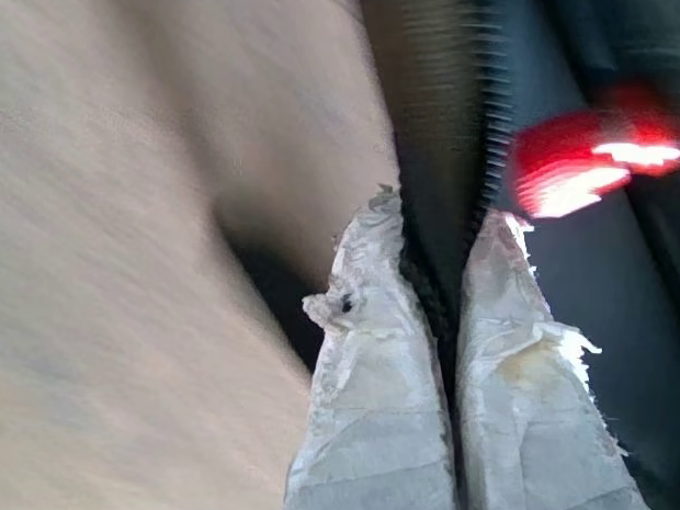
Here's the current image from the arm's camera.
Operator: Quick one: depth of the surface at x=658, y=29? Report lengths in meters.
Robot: Approximately 0.236m
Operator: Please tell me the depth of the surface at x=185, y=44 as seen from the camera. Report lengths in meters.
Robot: Approximately 0.271m
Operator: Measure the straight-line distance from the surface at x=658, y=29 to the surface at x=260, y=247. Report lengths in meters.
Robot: Approximately 0.172m
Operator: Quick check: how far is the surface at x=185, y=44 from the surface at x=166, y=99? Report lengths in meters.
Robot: Approximately 0.024m
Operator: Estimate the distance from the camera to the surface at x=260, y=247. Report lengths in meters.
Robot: Approximately 0.300m
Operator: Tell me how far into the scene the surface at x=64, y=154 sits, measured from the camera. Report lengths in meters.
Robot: Approximately 0.304m
